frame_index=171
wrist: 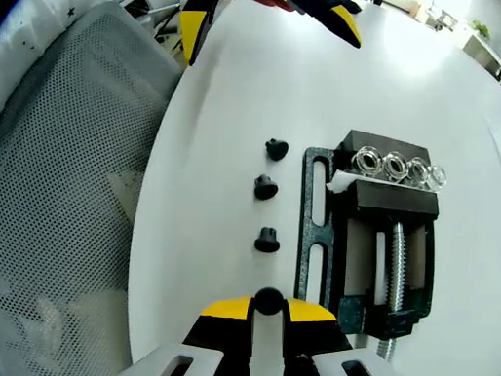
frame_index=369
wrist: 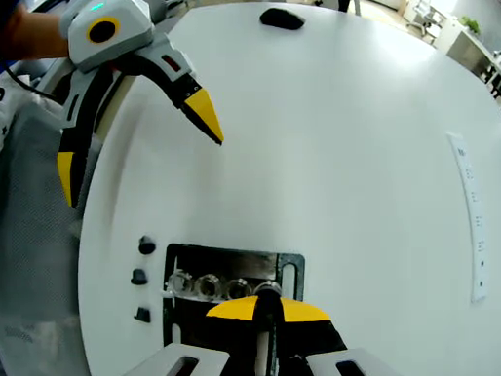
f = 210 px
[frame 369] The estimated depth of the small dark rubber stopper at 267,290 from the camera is 12.7 cm.
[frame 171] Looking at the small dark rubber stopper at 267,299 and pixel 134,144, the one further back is pixel 134,144.
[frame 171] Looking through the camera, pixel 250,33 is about 25.9 cm away.
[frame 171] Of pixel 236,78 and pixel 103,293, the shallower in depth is pixel 103,293.
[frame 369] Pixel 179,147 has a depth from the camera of 23.8 cm.
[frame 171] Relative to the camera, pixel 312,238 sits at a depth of 14.8 cm.
